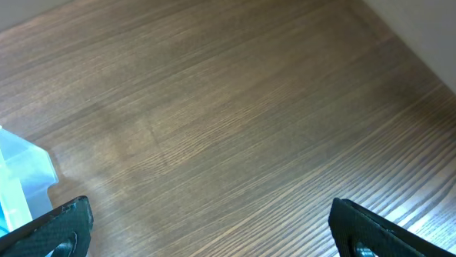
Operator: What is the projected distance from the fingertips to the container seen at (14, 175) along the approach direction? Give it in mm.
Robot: approximately 139 millimeters
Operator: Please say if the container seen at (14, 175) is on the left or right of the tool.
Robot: left
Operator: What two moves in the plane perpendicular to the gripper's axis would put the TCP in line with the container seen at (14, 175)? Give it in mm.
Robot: left 214 millimeters / down 93 millimeters
